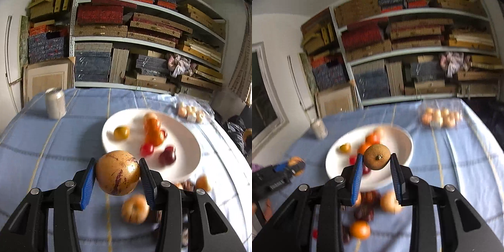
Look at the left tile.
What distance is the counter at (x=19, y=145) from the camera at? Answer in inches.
9.5 in
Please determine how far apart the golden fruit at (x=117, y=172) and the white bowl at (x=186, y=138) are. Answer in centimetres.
29.4 cm
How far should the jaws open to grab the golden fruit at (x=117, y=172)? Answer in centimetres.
4.0 cm
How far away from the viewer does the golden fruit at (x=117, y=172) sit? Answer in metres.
0.096 m
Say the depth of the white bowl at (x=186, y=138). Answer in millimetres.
312 mm
